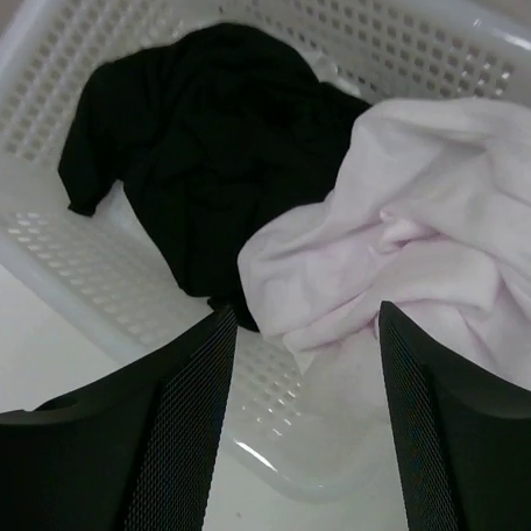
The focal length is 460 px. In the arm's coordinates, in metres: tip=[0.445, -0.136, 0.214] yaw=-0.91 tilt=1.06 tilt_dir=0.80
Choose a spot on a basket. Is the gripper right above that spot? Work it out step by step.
Basket: pixel (401, 36)
Going straight down, the gripper lands at: (356, 322)
Gap right in the image ≈ 0.030 m
Gap up in the image ≈ 0.168 m
Image right, in the arm's axes = (cos(yaw), sin(yaw)) = (cos(-0.91), sin(-0.91)) = (0.614, -0.790)
Image up, in the arm's axes = (-sin(yaw), cos(yaw)) = (0.790, 0.614)
Move = gap right · image right + gap up · image up = 0.030 · (0.614, -0.790) + 0.168 · (0.790, 0.614) = (0.151, 0.079) m
New position = tip + move = (0.445, -0.136) + (0.151, 0.079) = (0.596, -0.057) m
Distance to move = √(0.151² + 0.079²) = 0.170 m
Lined up (within 0.02 m)? 0.170 ≥ 0.02, so no
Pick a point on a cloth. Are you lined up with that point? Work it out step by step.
Cloth: pixel (219, 129)
Going straight down, the gripper lands at: (356, 322)
Gap right in the image ≈ -0.101 m
Gap up in the image ≈ 0.138 m
Image right, in the arm's axes = (cos(yaw), sin(yaw)) = (cos(-0.91), sin(-0.91)) = (0.614, -0.790)
Image up, in the arm's axes = (-sin(yaw), cos(yaw)) = (0.790, 0.614)
Move = gap right · image right + gap up · image up = -0.101 · (0.614, -0.790) + 0.138 · (0.790, 0.614) = (0.047, 0.165) m
New position = tip + move = (0.445, -0.136) + (0.047, 0.165) = (0.492, 0.029) m
Distance to move = √(0.047² + 0.165²) = 0.172 m
Lined up (within 0.02 m)? 0.172 ≥ 0.02, so no
